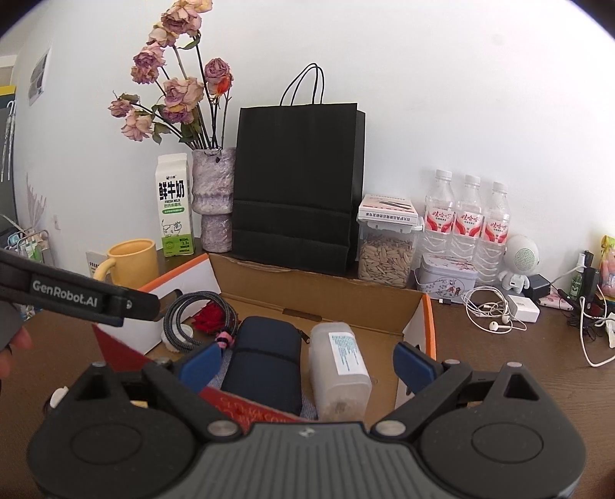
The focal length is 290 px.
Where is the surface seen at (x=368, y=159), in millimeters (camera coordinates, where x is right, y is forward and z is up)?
(126, 554, 247)

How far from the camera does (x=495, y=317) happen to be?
411mm

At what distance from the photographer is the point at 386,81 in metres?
0.48

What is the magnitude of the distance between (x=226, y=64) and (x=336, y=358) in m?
0.52

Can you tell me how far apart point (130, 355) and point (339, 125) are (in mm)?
458

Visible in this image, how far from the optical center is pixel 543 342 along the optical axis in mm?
343

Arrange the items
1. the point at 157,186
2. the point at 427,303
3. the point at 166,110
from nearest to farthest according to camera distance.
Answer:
the point at 427,303 < the point at 166,110 < the point at 157,186

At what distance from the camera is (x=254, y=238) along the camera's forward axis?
0.59 m

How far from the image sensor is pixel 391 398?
0.27m

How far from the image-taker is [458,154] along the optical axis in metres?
0.48

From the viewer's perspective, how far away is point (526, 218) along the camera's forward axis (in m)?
0.47

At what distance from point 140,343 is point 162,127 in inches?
18.95

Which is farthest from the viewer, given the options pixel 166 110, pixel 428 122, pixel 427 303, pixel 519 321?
pixel 428 122

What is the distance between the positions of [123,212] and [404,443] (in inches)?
43.59

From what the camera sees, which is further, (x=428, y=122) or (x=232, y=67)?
(x=232, y=67)

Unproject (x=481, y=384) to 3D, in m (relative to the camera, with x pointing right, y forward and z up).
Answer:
(0.056, 0.076, -0.035)

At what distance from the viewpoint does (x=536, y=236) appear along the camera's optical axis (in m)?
0.48

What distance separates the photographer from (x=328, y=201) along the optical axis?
504 millimetres

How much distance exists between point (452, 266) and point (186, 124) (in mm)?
615

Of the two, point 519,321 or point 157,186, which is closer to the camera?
point 519,321

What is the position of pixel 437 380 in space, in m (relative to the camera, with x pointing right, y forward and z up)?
(0.039, 0.076, -0.031)

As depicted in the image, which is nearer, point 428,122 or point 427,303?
point 427,303

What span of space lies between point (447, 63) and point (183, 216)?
66.4 cm
